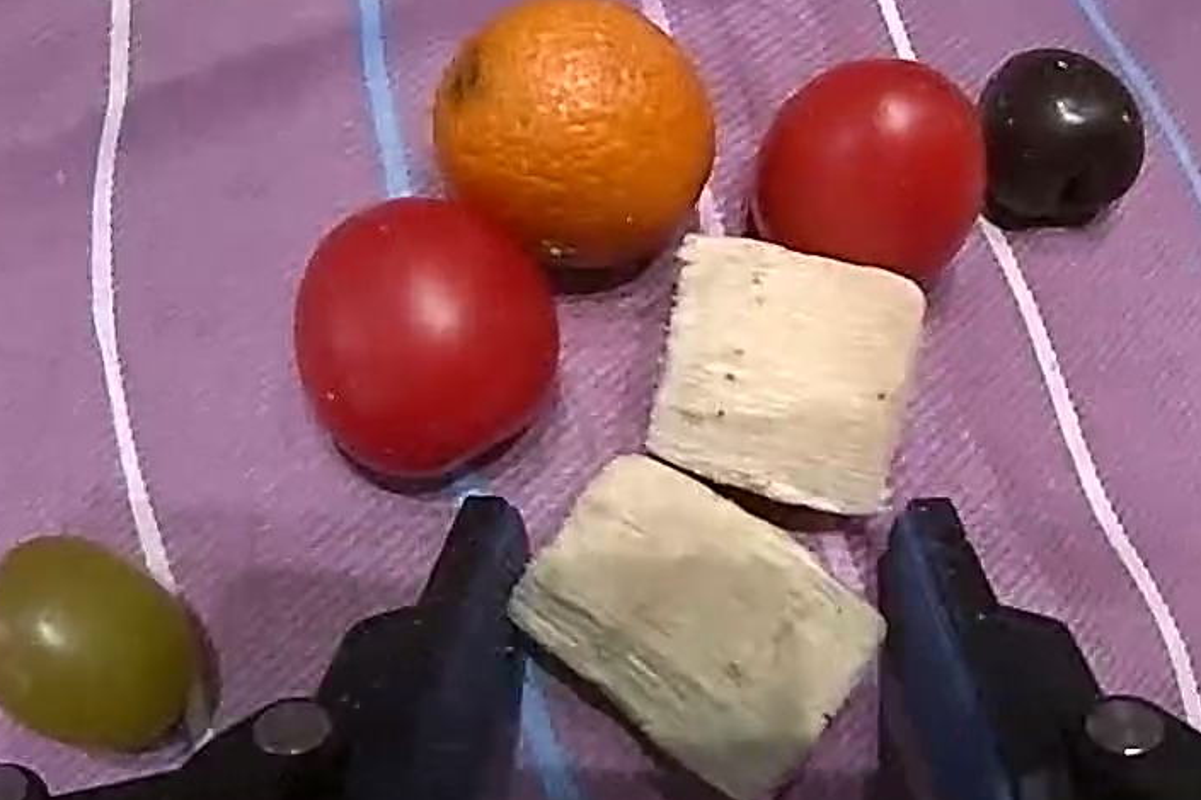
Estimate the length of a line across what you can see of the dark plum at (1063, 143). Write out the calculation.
Physical span ≈ 2.7 cm
Edge pixels: (1058, 48), (1069, 228)
Apparent span = sqrt((1069 - 1058)^2 + (228 - 48)^2) = 180 px
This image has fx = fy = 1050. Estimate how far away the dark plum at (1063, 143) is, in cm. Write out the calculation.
Depth = focal length * physical span / apparent span = 1050 * 2.7 / 180 = 15.8 cm
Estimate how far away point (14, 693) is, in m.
0.09
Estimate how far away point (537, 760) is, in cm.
11.4
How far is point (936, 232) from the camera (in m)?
0.13
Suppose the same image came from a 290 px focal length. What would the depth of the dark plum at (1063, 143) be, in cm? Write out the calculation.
Depth = focal length * physical span / apparent span = 290 * 2.7 / 180 = 4.3 cm
